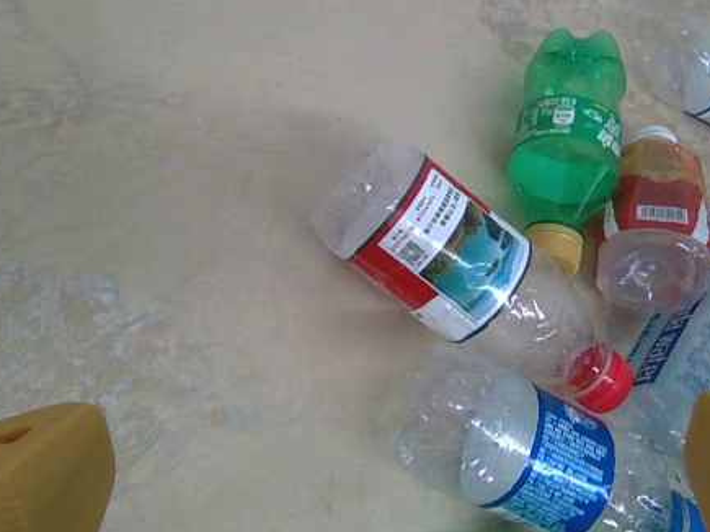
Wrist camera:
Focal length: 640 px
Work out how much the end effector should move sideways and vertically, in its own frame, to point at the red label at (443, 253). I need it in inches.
right by 0.9, then down by 2.8
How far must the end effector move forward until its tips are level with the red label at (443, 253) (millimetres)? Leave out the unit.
164
